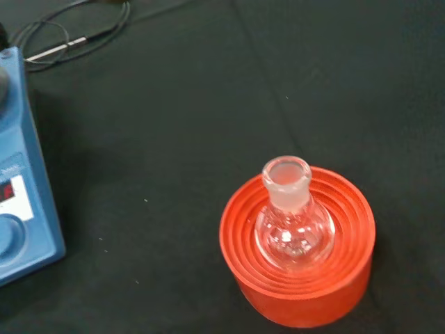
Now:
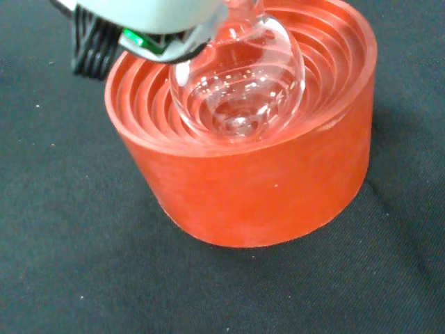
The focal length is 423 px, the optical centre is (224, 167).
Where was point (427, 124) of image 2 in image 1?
[407, 248]
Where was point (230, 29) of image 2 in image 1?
[294, 217]
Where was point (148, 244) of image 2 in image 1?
[239, 319]
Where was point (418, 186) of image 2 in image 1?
[397, 294]
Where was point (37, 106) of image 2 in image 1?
[148, 200]
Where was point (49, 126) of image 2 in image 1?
[160, 220]
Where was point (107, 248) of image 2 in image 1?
[214, 320]
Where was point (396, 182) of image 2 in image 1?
[385, 290]
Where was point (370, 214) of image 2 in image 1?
[369, 311]
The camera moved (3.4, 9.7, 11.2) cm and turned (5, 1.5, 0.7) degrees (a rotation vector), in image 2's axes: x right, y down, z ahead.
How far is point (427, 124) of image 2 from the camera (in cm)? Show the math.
Same point in image 1: (407, 248)
Lens distortion: small
Corrected for the turn = (407, 248) rotated by (-5, -1.5, -0.7) degrees = (399, 284)
Shift in y = 284 - 124 = 160 px
Pixels from centre = 284 - 167 = 117 px
Depth = (focal length × move down - pixels from centre × move ahead) / shift = (423 × 9.7 - 117 × 11.2) / 160 = (4103.1 - 1310.4) / 160 = 2792.7 / 160 = 17.5 cm
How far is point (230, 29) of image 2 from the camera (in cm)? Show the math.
Same point in image 1: (294, 217)
Lens distortion: small
Corrected for the turn = (294, 217) rotated by (-5, -1.5, -0.7) degrees = (284, 254)
Shift in y = 254 - 29 = 225 px
Pixels from centre = 254 - 167 = 87 px
Depth = (focal length × move down - pixels from centre × move ahead) / shift = (423 × 9.7 - 87 × 11.2) / 225 = (4103.1 - 974.4) / 225 = 3128.7 / 225 = 13.9 cm
